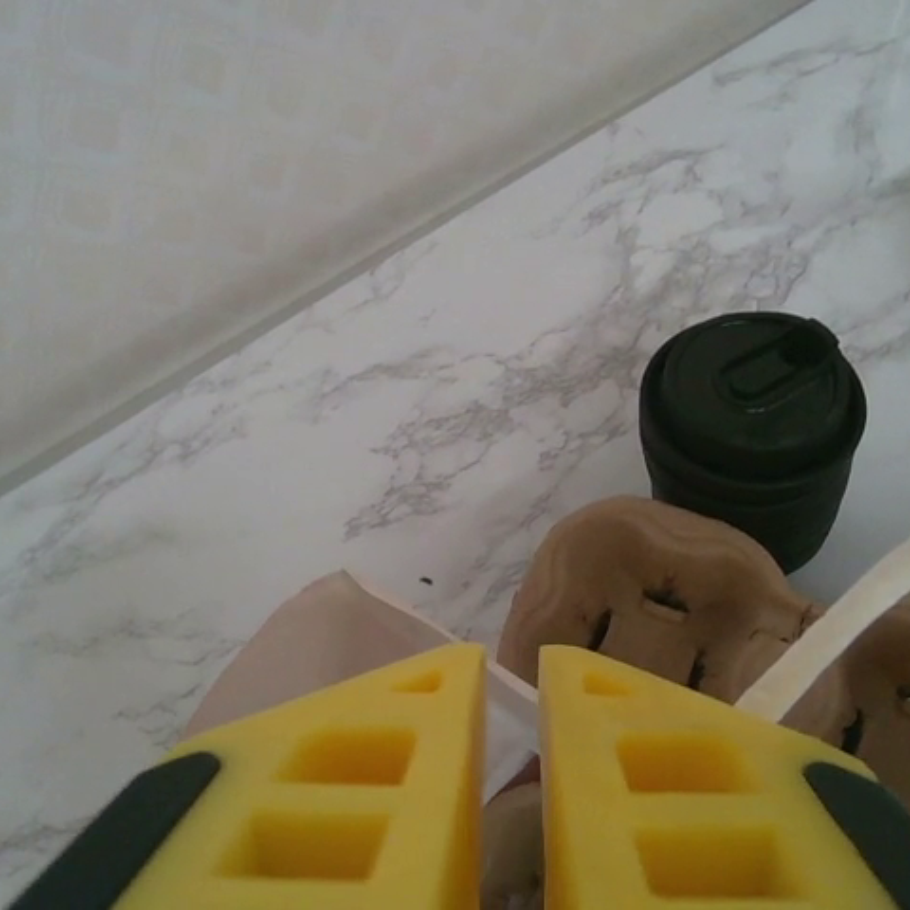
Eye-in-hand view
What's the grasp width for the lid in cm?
7.2 centimetres
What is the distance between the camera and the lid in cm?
29.0 centimetres
